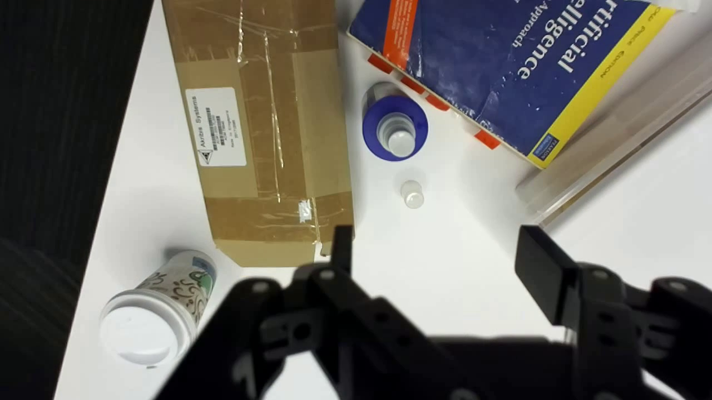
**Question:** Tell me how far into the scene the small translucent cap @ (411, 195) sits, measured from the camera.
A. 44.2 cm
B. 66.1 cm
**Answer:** A. 44.2 cm

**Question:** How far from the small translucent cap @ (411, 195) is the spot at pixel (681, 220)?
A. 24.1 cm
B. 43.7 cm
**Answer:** A. 24.1 cm

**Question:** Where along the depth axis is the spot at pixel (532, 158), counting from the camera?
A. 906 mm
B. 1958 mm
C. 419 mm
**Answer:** C. 419 mm

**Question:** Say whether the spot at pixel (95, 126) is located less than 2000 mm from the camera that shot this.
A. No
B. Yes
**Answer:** B. Yes

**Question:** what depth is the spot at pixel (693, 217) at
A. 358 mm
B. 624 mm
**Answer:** A. 358 mm

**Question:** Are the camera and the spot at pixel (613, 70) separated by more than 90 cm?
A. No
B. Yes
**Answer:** A. No

